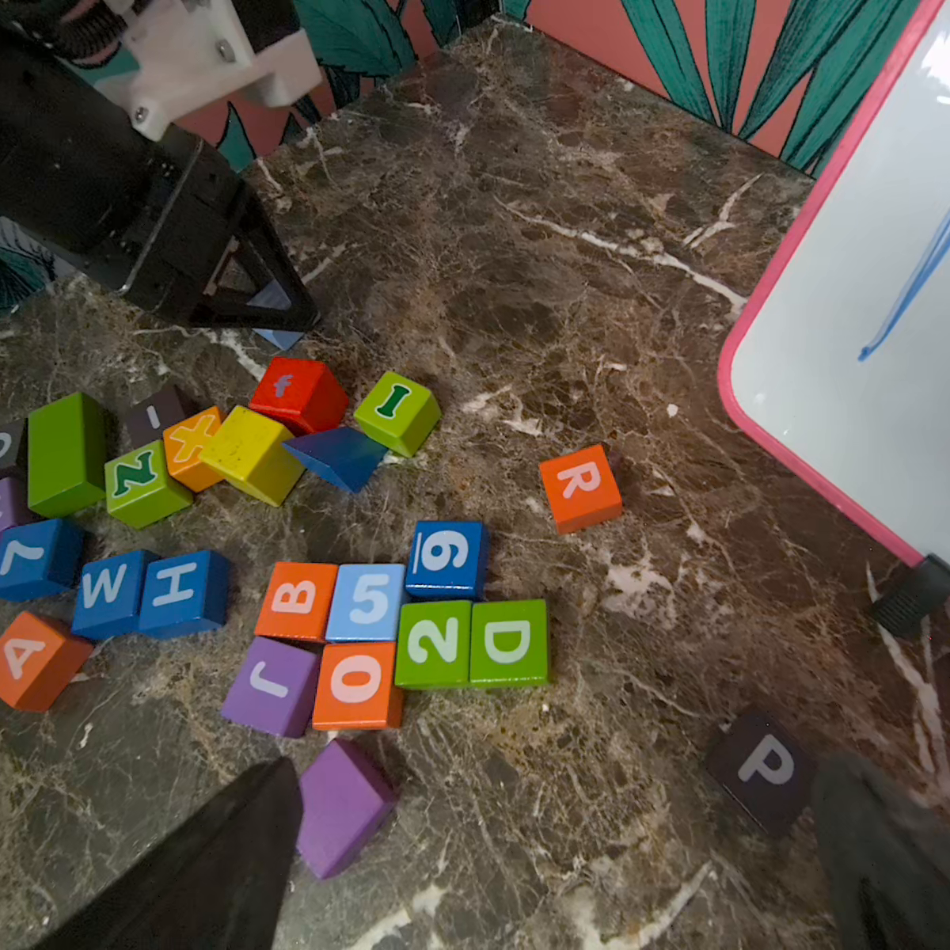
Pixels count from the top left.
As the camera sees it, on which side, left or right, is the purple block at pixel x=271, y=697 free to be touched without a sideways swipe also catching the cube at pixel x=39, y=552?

right

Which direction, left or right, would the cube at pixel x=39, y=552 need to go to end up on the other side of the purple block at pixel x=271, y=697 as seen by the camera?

right

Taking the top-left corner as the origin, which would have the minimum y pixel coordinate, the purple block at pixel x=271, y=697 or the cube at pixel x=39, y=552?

the cube

